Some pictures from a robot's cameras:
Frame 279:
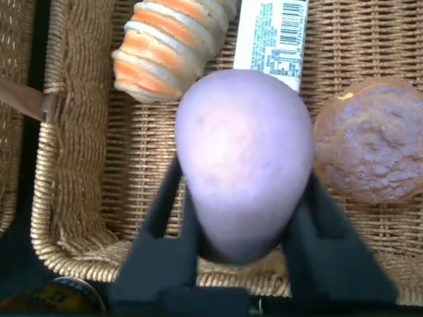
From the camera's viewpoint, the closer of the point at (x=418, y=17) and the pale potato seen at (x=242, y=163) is the pale potato seen at (x=242, y=163).
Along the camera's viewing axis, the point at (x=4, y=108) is 22 cm out.
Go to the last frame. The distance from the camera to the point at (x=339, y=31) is 22 cm.
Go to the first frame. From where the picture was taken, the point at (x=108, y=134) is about 23 cm away.
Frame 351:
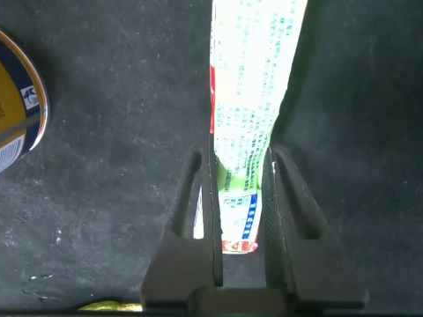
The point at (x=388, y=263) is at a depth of 15 cm.
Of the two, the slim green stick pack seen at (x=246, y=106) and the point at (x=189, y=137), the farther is the point at (x=189, y=137).
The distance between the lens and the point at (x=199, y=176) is 11 cm.
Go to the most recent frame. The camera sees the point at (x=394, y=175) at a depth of 13 cm.
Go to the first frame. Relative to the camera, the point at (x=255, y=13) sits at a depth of 18 cm.
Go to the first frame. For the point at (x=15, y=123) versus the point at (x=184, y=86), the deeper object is the point at (x=15, y=123).
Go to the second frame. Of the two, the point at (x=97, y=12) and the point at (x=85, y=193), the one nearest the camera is the point at (x=97, y=12).
